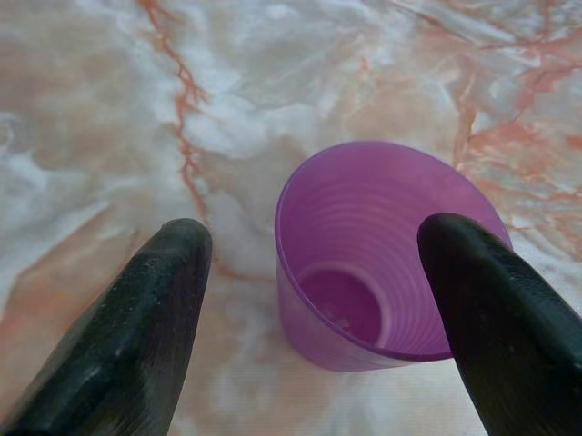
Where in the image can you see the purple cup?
[387, 259]

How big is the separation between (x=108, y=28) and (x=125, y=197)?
0.534ft

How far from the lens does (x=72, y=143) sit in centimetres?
21.8

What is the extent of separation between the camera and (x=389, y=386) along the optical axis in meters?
0.165

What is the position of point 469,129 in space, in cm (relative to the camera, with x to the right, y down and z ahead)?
(12.7, -6.6, 26.7)

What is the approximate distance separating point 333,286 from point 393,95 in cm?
16.4

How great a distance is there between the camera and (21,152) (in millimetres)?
211

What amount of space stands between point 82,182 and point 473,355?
205 mm

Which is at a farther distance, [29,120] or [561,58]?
[561,58]

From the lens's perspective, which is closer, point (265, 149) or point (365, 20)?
point (265, 149)

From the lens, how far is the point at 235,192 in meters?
0.212

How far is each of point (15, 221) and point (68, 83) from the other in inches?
4.23

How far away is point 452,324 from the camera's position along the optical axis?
3.43 inches

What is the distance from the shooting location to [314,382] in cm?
16.2

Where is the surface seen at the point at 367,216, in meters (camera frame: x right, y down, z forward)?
(0.031, -0.002, 0.154)

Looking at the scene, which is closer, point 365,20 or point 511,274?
point 511,274

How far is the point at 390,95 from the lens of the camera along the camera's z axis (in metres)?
0.276

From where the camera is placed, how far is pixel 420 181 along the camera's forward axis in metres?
0.130
